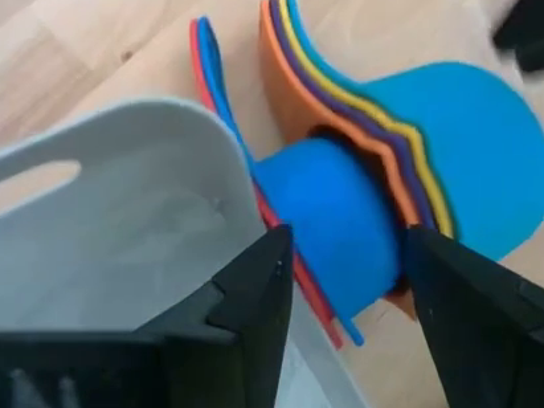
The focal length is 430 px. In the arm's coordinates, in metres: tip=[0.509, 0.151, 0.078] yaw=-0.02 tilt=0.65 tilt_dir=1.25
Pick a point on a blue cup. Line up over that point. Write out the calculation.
Blue cup: pixel (331, 223)
Where the gripper would land: (335, 258)
Offset right in the picture ≈ -0.002 m
Offset up in the picture ≈ 0.010 m
Picture right, in the arm's axes = (cos(yaw), sin(yaw)) = (cos(-0.02), sin(-0.02)) = (1.000, -0.020)
Picture up, in the arm's axes = (-sin(yaw), cos(yaw)) = (0.020, 1.000)
Move = offset right * picture right + offset up * picture up = -0.002 * (1.000, -0.020) + 0.010 * (0.020, 1.000) = (-0.002, 0.010) m
New position = tip + move = (0.509, 0.151) + (-0.002, 0.010) = (0.507, 0.161) m
Length of the move = sqrt((-0.002)^2 + 0.010^2) = 0.010 m
Lined up to begin with (within 0.02 m)? 0.010 < 0.02, so yes
